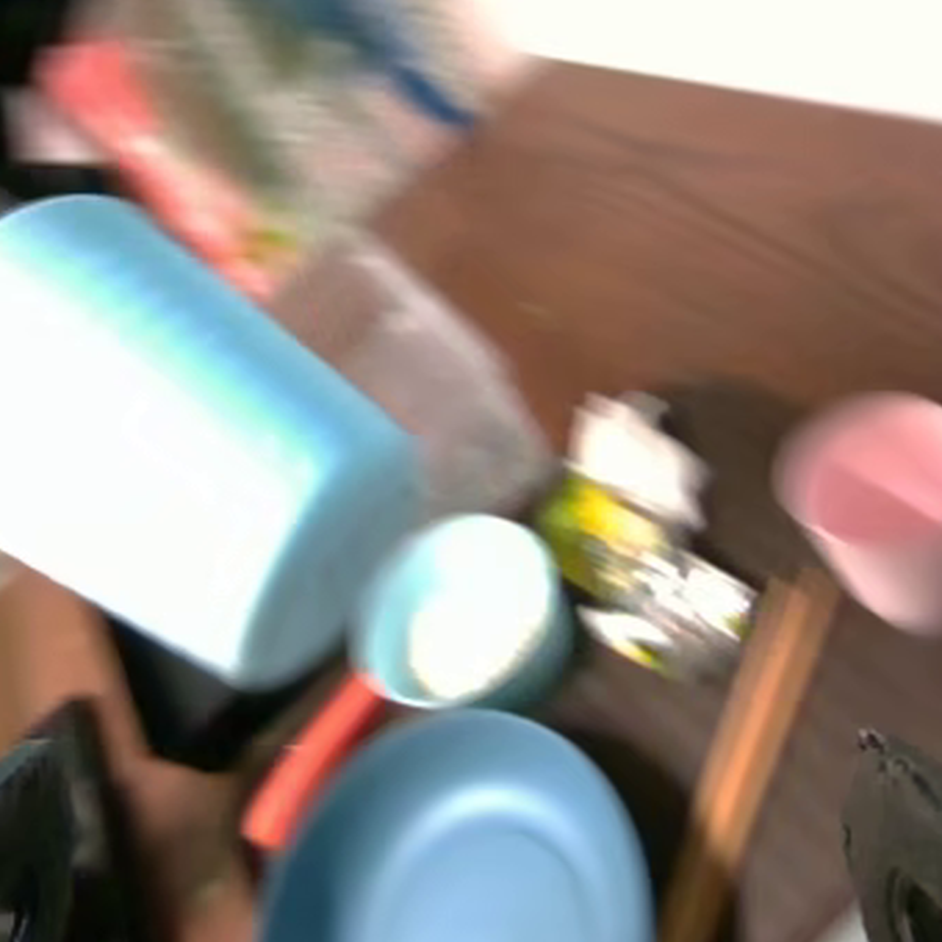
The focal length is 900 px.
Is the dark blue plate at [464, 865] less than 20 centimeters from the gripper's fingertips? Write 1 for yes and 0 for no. 0
